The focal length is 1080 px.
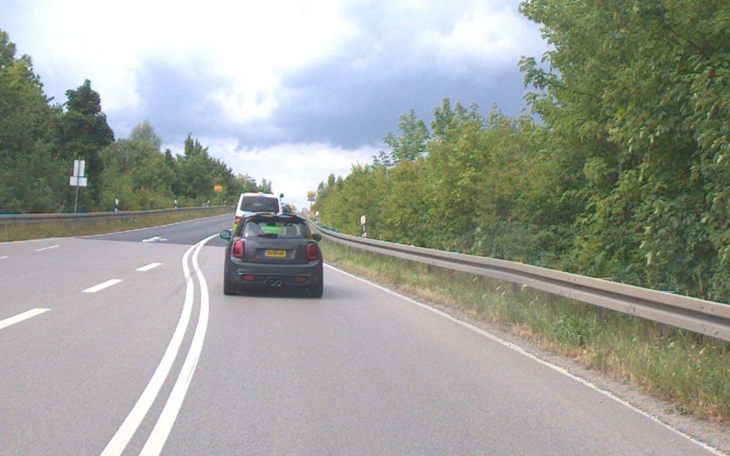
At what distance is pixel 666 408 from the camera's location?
8.42m

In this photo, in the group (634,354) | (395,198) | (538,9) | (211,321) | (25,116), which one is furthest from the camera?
(25,116)

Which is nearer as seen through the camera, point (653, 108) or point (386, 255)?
point (653, 108)

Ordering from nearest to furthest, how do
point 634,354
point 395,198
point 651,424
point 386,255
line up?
point 651,424 < point 634,354 < point 386,255 < point 395,198

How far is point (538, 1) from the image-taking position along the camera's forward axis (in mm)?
19239

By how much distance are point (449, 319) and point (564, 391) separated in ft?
21.1

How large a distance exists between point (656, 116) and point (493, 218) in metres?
9.48

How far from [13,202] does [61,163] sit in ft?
34.7

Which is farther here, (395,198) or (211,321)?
(395,198)

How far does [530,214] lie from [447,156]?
4.54 m

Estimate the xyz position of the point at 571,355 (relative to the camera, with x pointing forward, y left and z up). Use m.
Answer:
(11.50, -2.20, -1.29)

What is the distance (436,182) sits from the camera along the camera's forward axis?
1171 inches

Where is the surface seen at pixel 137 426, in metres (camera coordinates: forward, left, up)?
(7.63, 1.60, -1.33)

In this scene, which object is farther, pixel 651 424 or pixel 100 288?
pixel 100 288

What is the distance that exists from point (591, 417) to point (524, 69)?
456 inches

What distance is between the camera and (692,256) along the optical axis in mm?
14066

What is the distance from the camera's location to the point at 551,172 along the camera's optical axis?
2136 centimetres

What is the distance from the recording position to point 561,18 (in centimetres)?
1790

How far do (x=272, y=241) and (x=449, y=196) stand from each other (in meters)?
8.87

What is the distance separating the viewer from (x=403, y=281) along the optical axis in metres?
22.1

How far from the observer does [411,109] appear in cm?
3989

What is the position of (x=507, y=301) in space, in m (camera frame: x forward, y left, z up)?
(16.42, -2.17, -1.07)

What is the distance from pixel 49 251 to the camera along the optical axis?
31.0 m
